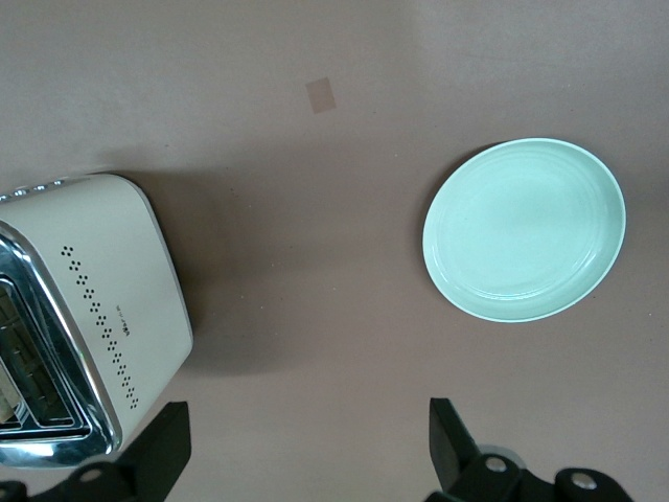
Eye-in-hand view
The toaster at 94,313 appears at a camera distance of 34 cm.
The mint-green plate at 523,230 appears at a camera distance of 43 cm.
Pixel 274,111 appears at a camera distance of 41 cm.
Pixel 160,342 appears at a camera distance of 43 cm.
Pixel 396,387 appears at a camera distance of 53 cm.
